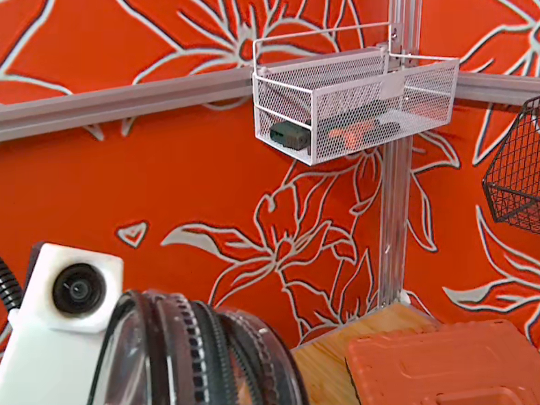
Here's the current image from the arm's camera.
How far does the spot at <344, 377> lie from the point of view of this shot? About 712mm.
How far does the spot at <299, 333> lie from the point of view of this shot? About 856mm.
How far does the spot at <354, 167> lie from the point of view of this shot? About 830mm.
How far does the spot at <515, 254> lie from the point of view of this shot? About 710mm.
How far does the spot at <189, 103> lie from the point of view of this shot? About 608mm.
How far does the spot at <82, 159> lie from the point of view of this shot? About 573mm.
